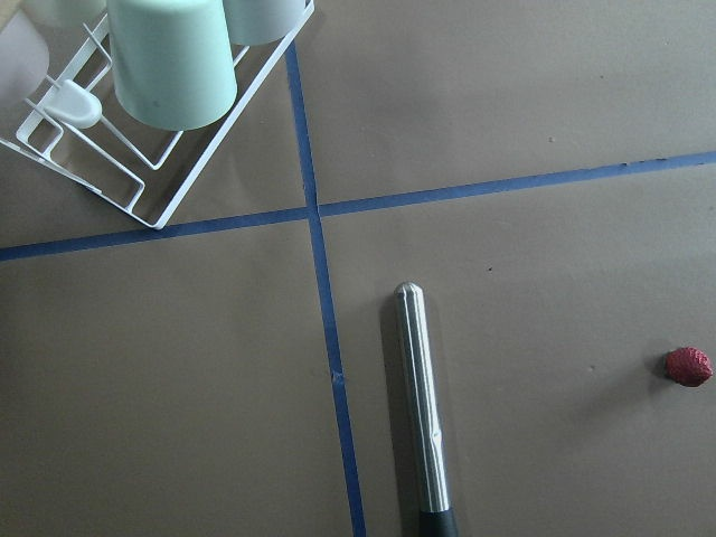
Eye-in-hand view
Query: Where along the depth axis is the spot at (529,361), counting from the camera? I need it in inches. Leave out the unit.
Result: 16.4
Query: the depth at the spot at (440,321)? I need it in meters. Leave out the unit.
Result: 0.416
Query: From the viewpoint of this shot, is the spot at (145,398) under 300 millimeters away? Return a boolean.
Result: false
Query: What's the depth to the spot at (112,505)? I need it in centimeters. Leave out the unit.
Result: 39.2
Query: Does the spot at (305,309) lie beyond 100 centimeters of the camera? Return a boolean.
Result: false
